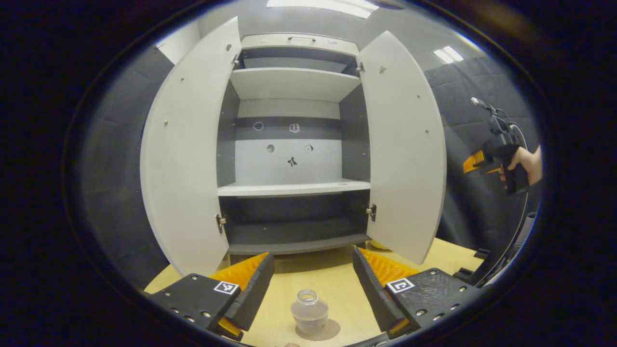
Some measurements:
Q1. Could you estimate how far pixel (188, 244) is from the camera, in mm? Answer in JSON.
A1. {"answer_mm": 185}

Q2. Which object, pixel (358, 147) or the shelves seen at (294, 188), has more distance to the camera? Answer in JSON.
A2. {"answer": "pixel (358, 147)"}

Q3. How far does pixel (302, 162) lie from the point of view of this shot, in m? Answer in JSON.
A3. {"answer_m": 0.714}

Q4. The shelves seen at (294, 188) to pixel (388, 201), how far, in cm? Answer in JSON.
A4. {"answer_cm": 28.0}

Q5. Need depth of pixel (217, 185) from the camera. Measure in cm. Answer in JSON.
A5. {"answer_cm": 41.9}

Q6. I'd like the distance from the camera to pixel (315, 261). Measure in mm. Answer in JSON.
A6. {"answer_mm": 518}

